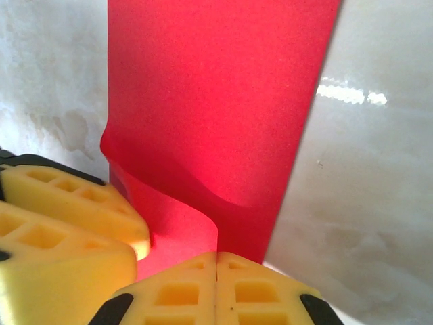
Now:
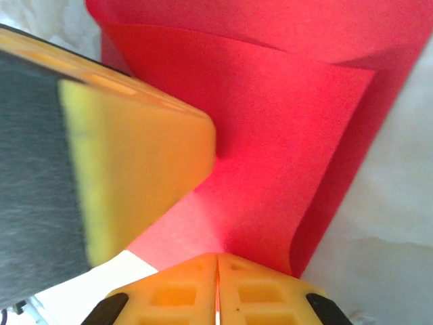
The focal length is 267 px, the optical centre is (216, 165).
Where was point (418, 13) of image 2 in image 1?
[267, 192]
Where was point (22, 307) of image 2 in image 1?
out of view
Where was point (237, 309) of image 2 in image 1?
on the gripper
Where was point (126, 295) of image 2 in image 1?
on the gripper
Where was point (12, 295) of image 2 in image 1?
out of view
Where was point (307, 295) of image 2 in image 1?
on the gripper
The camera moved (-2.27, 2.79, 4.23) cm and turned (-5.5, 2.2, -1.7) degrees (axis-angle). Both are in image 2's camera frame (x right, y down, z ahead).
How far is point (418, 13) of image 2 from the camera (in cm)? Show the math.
Same point in image 1: (267, 192)
Lens distortion: small
With the camera's turn undone = (267, 192) rotated by (5.5, -2.2, 1.7) degrees = (256, 168)
Disparity in x = 256 - 418 = -162 px
Pixels from centre = 256 - 216 = 40 px
Depth = (focal length · move right - pixels from centre · move ahead) / disparity = (267 · (-2.27) - 40 · 4.23) / (-162) = (-606.09 - 169.2) / (-162) = -775.29 / (-162) = 4.8 cm
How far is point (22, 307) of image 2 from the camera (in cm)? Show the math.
Same point in image 1: out of view, so can't triangulate
Estimated depth ≈ 32.7 cm
